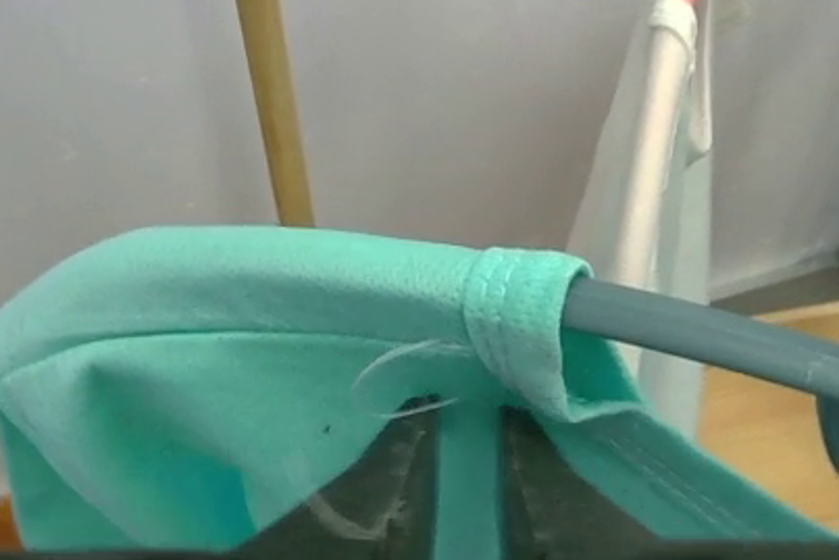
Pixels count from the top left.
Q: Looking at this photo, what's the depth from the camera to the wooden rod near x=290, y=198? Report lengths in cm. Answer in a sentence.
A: In this image, the depth of the wooden rod near x=290, y=198 is roughly 38.5cm.
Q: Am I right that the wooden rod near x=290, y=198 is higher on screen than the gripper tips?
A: Yes.
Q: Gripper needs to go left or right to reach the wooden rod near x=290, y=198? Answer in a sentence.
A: Relative to the gripper, the wooden rod near x=290, y=198 is on the left.
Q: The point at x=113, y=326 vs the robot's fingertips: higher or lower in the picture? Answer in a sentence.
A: In the picture, the point at x=113, y=326 appears higher than the robot's fingertips.
